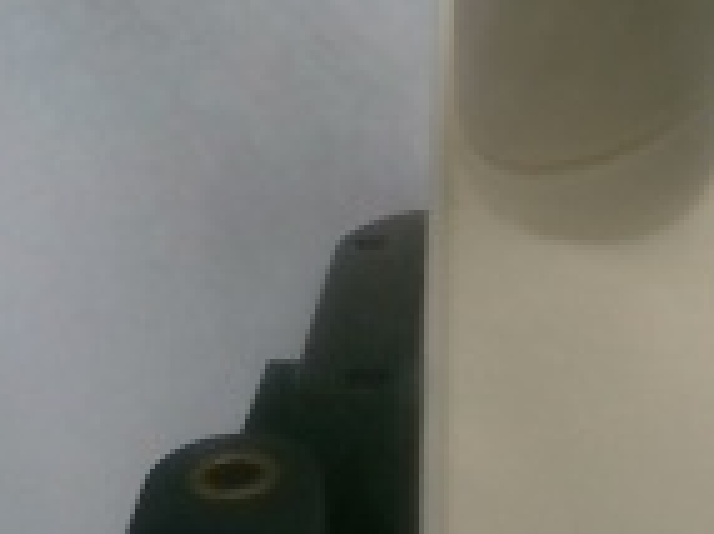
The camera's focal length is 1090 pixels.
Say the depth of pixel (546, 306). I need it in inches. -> About 3.5 inches
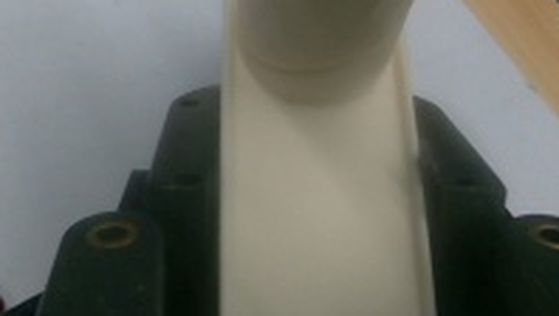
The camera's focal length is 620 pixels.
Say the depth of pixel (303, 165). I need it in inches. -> About 3.5 inches
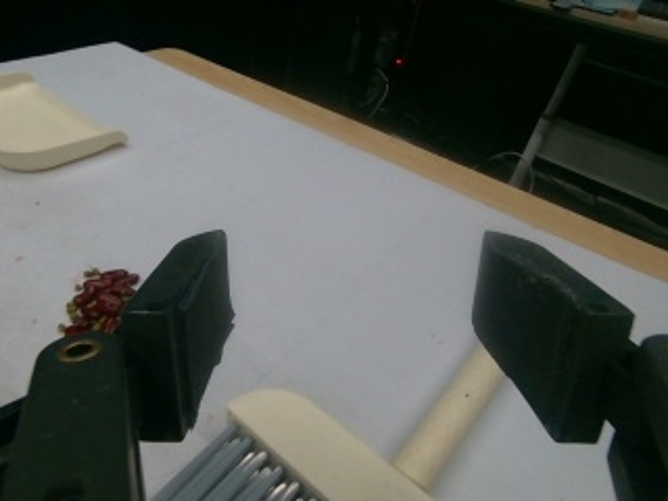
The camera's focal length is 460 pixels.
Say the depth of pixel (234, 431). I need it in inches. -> About 8.1 inches
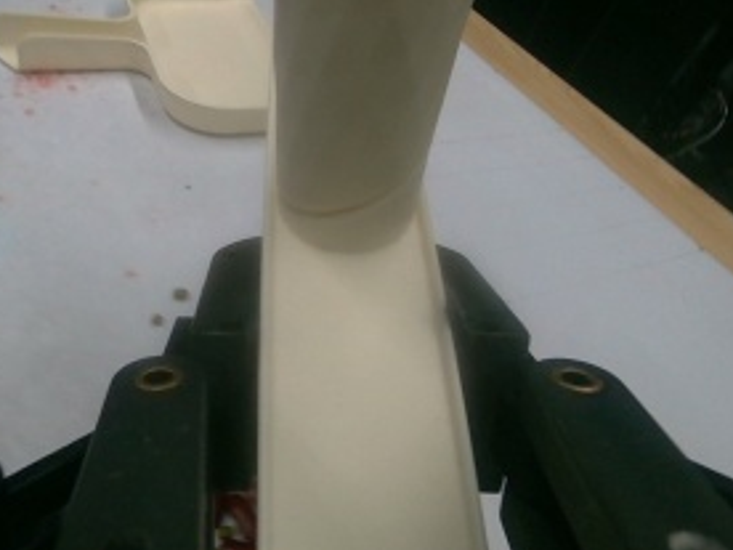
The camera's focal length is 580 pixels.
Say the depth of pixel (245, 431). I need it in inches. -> About 3.0 inches
